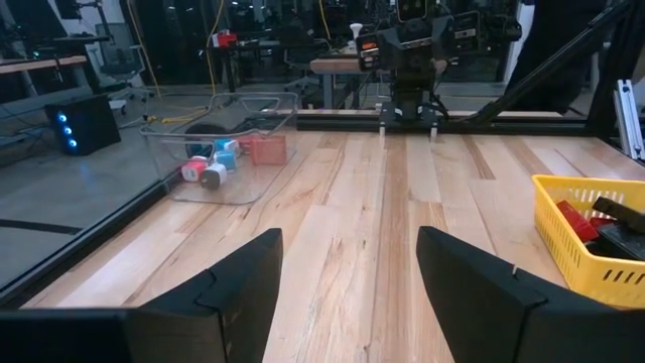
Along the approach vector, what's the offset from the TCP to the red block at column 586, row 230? Still 0.184m.
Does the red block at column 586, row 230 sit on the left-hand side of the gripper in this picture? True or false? False
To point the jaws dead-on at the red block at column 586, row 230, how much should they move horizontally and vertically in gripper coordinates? Move 0.243m right and 0.093m down.
